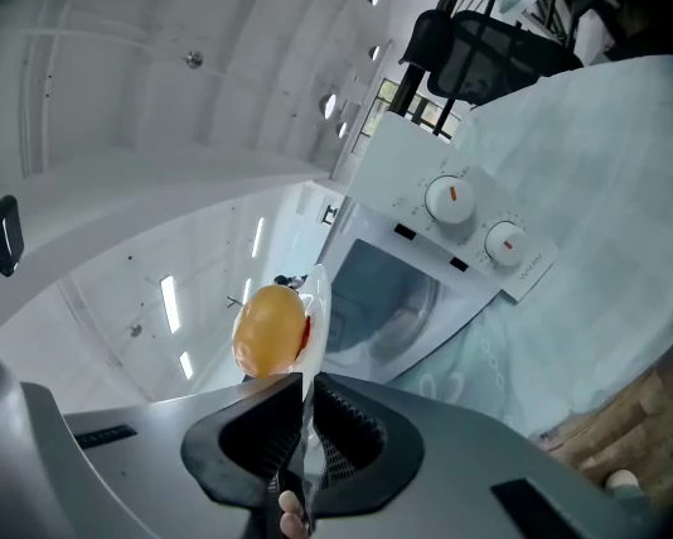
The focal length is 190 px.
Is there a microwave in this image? Yes.
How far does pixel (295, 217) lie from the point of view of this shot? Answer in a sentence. The depth is 505 cm.
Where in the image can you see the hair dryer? I can't tell, because I don't see any hair dryer.
